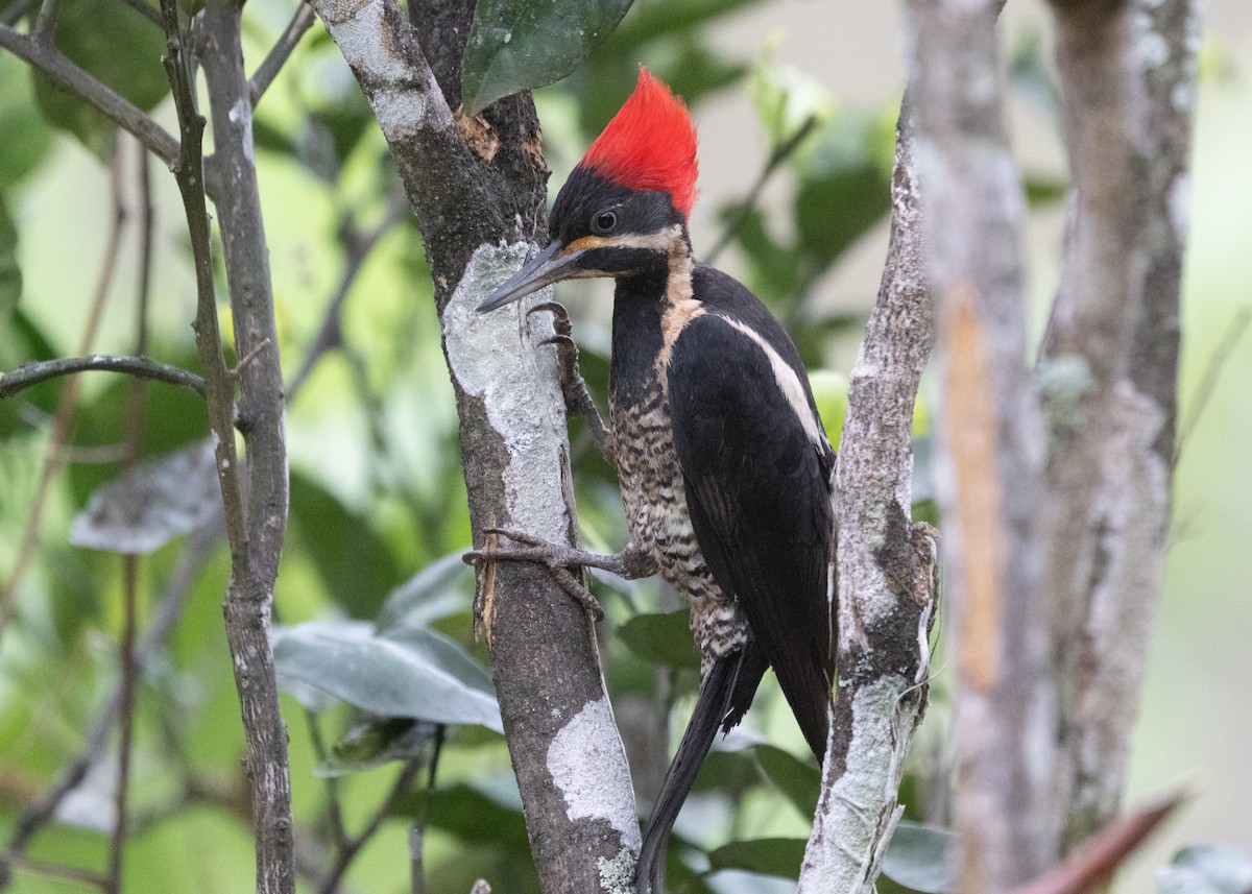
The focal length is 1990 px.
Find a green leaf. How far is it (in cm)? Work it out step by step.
Position in the image: (389, 671)
Edge pixels: (274, 642), (495, 699)
Size in the image = sqrt((495 - 274)**2 + (699 - 642)**2) = 228 px
Physical size ~ 8.1 cm
Depth = focal length * physical size / size in the image = 1990 * 8.1 / 228 = 70.7 cm
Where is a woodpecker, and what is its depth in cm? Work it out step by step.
Position in the image: (697, 438)
Edge pixels: (641, 69), (659, 889)
Size in the image = sqrt((659 - 641)**2 + (889 - 69)**2) = 820 px
Physical size ~ 33.0 cm
Depth = focal length * physical size / size in the image = 1990 * 33.0 / 820 = 80.1 cm
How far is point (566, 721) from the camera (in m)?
0.65
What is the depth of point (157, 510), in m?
0.81
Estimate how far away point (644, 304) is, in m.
0.83
